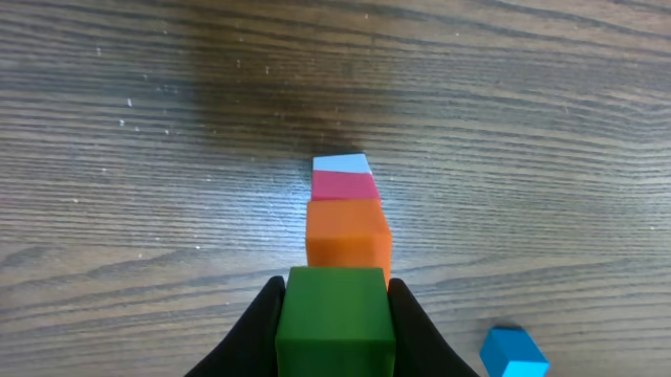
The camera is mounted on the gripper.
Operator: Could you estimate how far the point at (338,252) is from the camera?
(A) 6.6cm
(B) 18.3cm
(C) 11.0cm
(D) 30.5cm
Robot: C
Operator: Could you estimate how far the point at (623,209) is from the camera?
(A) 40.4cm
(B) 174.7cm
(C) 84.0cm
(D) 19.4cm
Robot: D
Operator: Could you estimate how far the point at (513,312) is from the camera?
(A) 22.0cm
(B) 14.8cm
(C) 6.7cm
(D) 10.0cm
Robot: A
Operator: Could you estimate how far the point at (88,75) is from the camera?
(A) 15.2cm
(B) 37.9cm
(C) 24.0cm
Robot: A
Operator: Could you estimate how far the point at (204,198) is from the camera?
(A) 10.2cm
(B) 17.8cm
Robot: B
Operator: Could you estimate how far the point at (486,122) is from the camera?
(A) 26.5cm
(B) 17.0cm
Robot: B
